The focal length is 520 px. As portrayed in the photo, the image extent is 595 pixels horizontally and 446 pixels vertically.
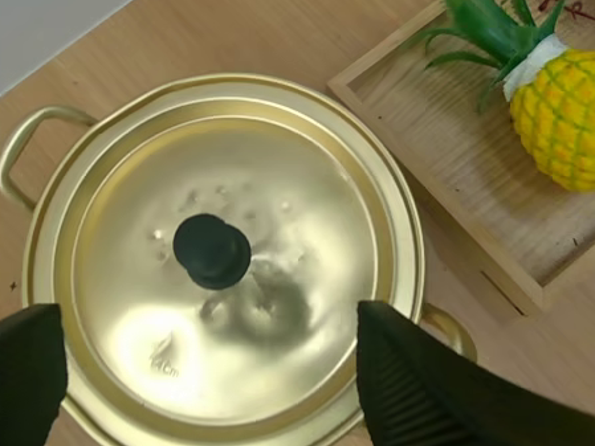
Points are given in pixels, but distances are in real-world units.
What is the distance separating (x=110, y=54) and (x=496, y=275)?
270 mm

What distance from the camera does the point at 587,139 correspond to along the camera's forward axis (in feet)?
0.78

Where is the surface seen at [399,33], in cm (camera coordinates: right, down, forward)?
(5.8, -10.9, 29.4)

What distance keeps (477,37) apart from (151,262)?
18.9cm

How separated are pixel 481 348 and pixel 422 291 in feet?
0.29

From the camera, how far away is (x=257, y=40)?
325 millimetres

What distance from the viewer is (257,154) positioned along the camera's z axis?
0.23 m

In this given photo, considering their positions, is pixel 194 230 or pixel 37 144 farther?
pixel 37 144

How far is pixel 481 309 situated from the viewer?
28.0cm

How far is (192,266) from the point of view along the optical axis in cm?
19.0

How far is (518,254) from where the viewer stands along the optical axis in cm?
27.7

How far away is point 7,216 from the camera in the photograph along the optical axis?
1.005ft

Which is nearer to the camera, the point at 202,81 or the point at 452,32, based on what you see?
the point at 202,81

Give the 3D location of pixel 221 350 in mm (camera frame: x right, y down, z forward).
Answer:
(-31, 51, 209)

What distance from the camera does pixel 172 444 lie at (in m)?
0.20

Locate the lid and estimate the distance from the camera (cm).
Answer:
(231,343), 20.9 cm

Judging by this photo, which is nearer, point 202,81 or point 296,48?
point 202,81

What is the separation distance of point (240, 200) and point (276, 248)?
1.03 inches
